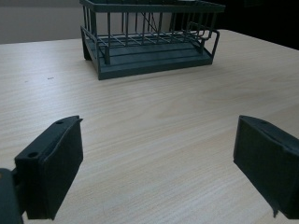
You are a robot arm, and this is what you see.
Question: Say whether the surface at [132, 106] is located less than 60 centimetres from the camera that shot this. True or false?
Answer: True.

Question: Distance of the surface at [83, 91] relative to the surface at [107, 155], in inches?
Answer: Best guess: 5 inches.

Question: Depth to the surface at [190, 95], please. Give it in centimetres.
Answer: 30 centimetres, roughly.

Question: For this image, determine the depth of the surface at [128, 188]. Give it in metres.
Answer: Close to 0.16 metres.

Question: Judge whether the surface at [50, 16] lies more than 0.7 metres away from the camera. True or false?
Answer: True.

